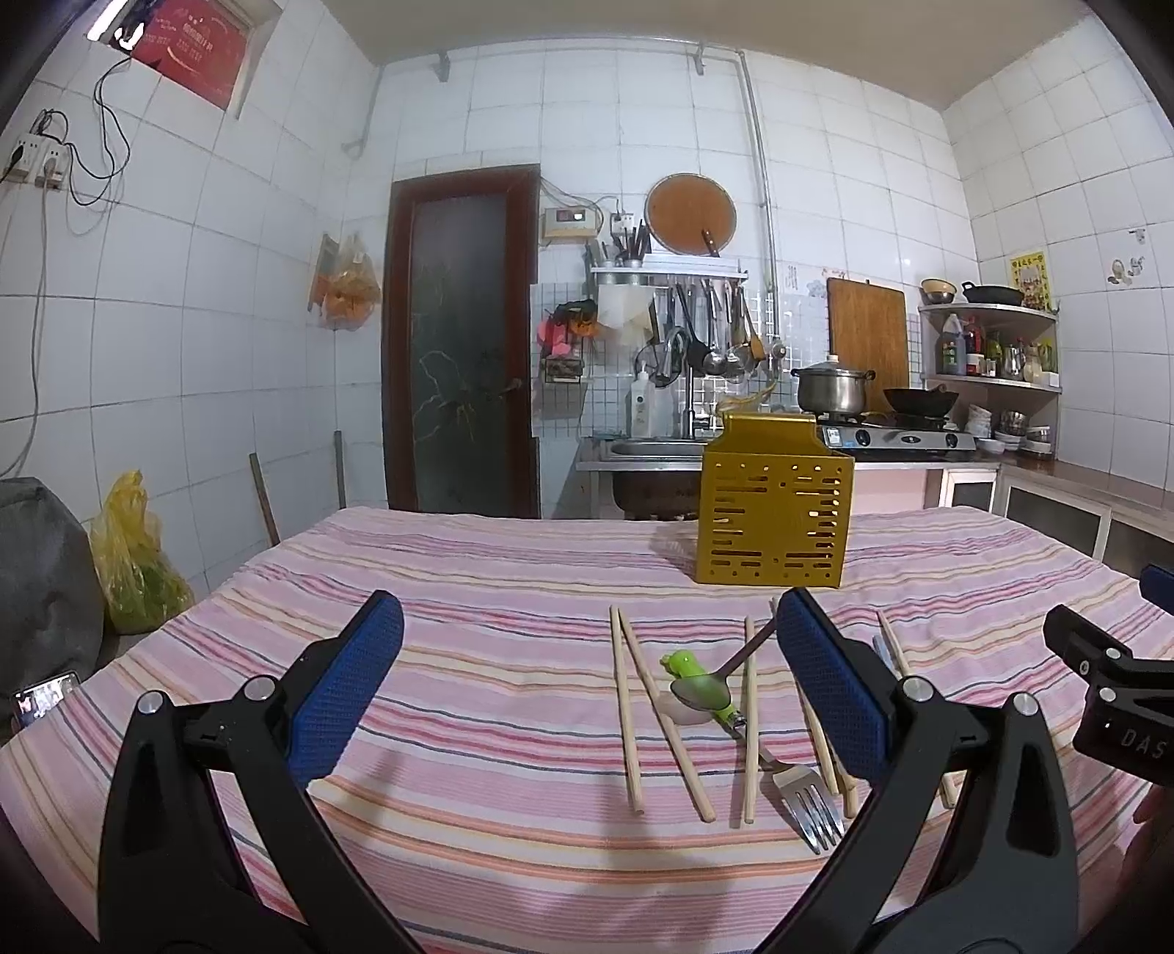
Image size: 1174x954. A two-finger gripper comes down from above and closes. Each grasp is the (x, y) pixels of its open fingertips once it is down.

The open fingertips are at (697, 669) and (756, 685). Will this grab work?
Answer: Yes

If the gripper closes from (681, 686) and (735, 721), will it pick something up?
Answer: Yes

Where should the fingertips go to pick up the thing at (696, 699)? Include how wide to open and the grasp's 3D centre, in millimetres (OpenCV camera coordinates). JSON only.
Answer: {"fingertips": [[711, 665], [749, 682]], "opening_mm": 30, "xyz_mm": [93, 134, 263]}

